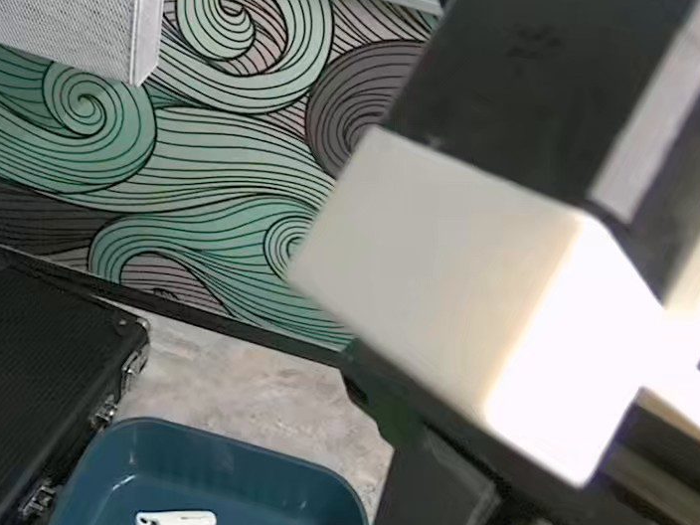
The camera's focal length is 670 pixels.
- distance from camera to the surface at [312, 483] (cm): 61.3
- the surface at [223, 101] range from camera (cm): 71.6
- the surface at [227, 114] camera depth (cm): 72.4
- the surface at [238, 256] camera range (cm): 82.7
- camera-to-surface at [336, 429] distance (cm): 72.8
